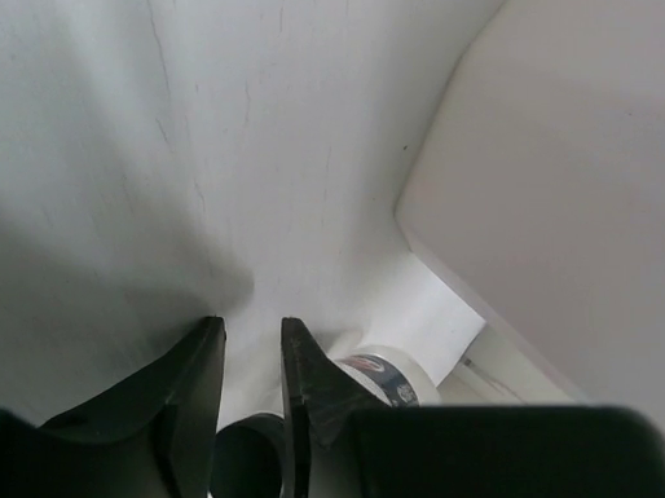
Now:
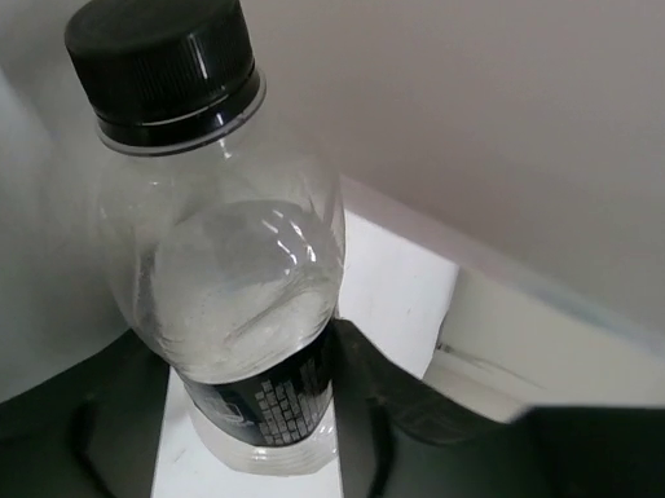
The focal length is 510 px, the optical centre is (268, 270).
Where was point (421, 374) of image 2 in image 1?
[440, 381]
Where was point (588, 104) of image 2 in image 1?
out of view
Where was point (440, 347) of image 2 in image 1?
[462, 360]
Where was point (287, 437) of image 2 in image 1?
hidden
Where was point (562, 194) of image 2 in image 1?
[638, 365]
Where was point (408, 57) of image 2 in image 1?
[568, 254]
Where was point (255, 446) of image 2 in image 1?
hidden
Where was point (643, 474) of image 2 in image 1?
on the gripper
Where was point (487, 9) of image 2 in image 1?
[629, 256]
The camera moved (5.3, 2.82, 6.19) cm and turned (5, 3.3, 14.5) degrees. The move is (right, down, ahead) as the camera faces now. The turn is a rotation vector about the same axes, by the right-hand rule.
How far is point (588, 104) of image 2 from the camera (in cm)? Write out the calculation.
Match in image 1: out of view, so can't triangulate
Depth ~ 8.1 cm
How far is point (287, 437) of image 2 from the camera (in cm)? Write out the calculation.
Match in image 1: hidden, so can't triangulate
Depth ~ 13.5 cm
